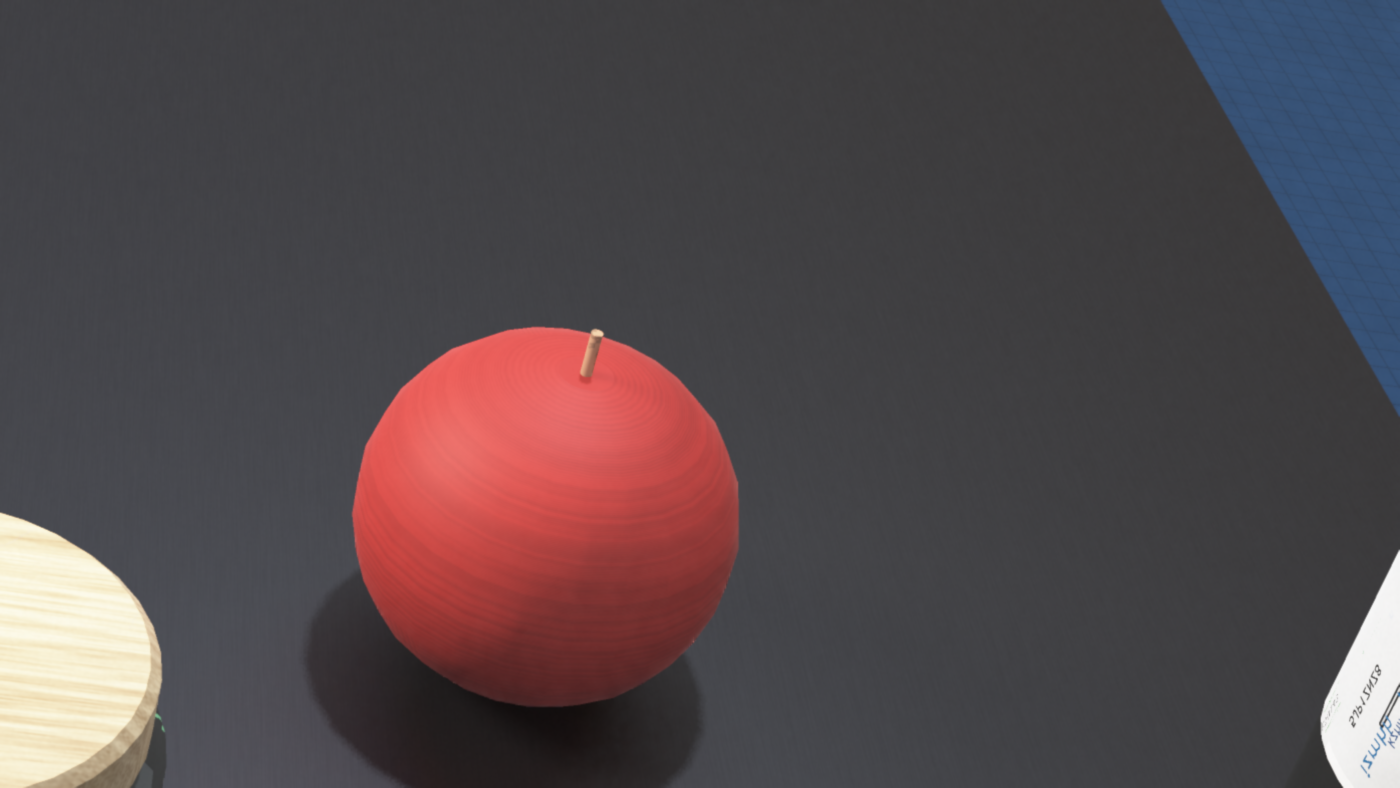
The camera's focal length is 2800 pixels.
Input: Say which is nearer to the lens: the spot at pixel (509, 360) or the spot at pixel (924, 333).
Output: spot at pixel (509, 360)
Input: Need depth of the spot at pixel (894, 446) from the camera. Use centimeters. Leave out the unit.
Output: 71.6
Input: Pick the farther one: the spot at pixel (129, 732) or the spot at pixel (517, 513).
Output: spot at pixel (517, 513)
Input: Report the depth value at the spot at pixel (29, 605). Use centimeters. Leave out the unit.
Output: 44.6
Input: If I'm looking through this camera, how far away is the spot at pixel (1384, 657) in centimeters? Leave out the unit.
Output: 57.0
